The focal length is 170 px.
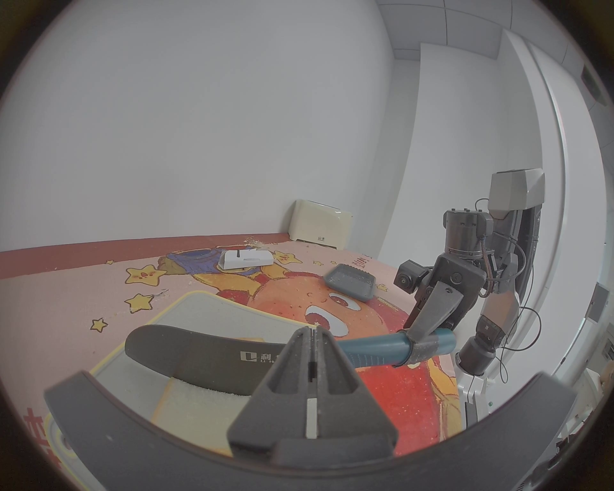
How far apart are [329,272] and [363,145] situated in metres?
1.004

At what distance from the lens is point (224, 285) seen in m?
0.240

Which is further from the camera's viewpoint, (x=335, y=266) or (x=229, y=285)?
(x=335, y=266)

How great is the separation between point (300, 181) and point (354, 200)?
62.0 centimetres

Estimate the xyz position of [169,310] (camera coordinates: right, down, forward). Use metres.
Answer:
(-0.159, 0.074, 0.148)

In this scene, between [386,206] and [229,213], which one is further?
[386,206]

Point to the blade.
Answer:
(191, 359)

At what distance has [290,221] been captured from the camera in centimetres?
71.4

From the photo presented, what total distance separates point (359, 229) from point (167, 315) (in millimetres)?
1379

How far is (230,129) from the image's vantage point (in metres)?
0.354

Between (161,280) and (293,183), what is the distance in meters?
0.562

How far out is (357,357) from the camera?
6.7 centimetres

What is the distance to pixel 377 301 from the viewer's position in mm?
325

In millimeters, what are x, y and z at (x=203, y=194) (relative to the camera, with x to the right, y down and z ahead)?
(-269, -131, 371)

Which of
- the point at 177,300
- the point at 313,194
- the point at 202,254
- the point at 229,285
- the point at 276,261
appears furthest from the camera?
the point at 313,194

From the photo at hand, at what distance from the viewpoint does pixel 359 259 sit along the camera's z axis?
622mm

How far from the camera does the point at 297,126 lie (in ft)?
1.763

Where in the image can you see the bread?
(191,410)

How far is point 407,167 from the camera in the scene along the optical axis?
108.0 centimetres
